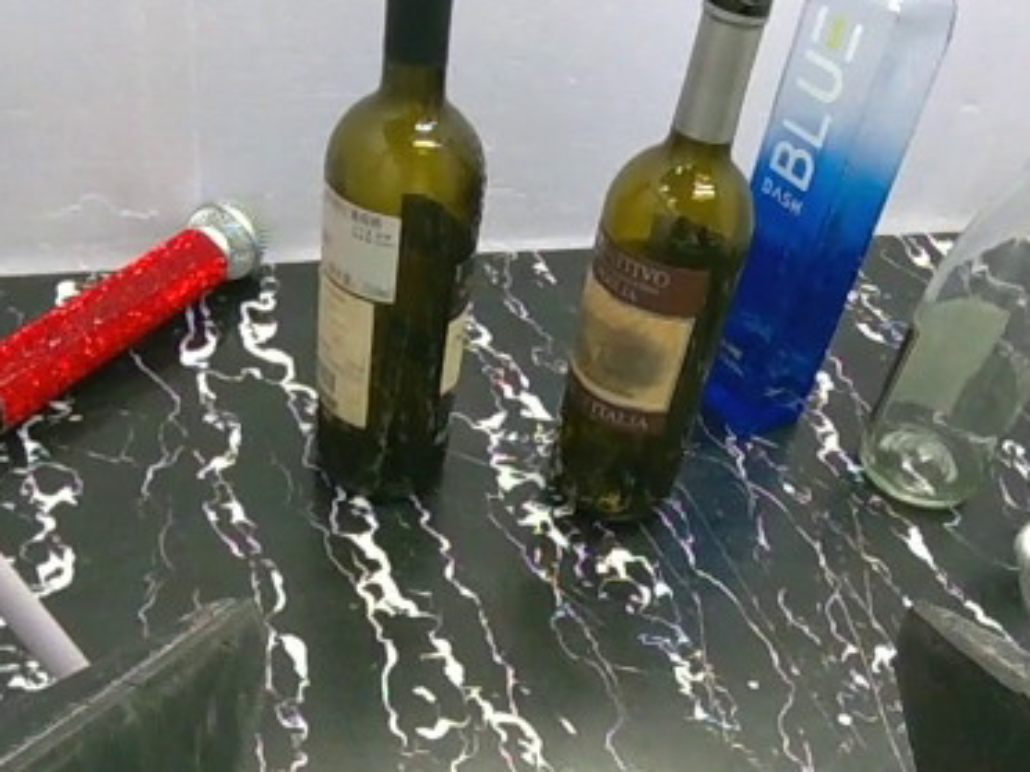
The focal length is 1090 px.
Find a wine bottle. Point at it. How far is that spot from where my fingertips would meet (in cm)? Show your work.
Where the fingertips would meet: pixel (580, 631), depth ≈ 14.9 cm
Wine bottle: pixel (674, 239), depth ≈ 50.0 cm
Forward = object depth - fingertip depth = 50.0 - 14.9 = 35.1 cm
Right of the fingertips ≈ 3.9 cm
Down from the fingertips ≈ -13.8 cm
Total distance = √(forward² + right² + down²) = √(35.1² + 3.9² + (-13.8)²) = 37.9 cm
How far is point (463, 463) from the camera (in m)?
0.635
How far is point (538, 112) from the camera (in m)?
0.765
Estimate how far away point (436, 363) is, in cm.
54.5
